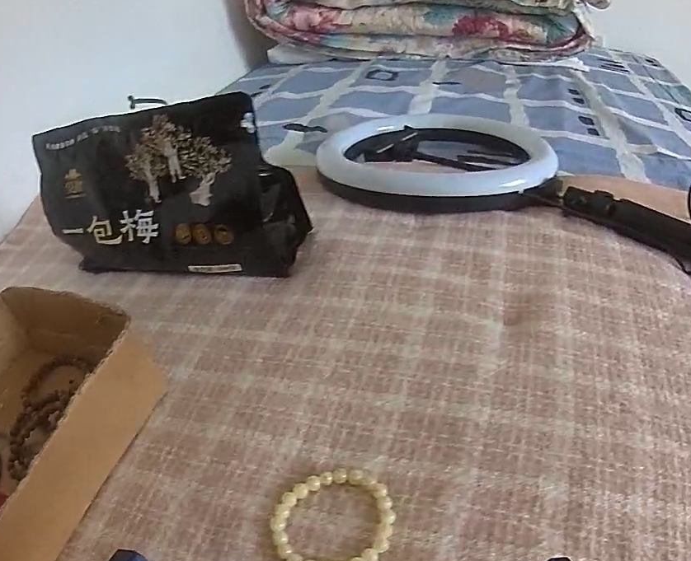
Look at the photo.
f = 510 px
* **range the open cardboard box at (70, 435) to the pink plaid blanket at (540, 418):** 253 millimeters
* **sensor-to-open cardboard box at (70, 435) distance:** 224 millimeters
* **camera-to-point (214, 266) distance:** 398 millimeters
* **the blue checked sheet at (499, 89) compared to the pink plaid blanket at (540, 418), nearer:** the pink plaid blanket
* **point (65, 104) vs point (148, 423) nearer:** point (148, 423)
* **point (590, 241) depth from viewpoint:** 395 millimeters
